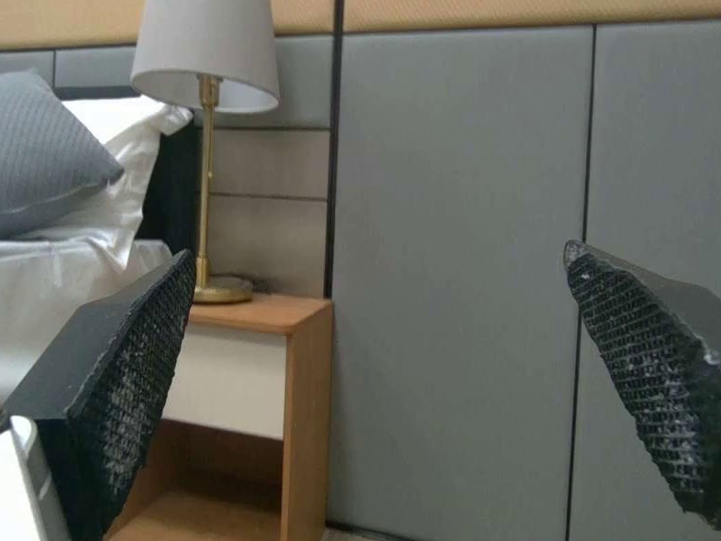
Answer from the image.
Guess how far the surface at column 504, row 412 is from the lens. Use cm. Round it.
Approx. 100 cm.
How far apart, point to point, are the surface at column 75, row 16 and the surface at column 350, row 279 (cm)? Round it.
Approx. 97 cm.
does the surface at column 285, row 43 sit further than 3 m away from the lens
No.
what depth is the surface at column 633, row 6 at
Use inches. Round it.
Approx. 35 in.
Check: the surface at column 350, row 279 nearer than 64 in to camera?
Yes.
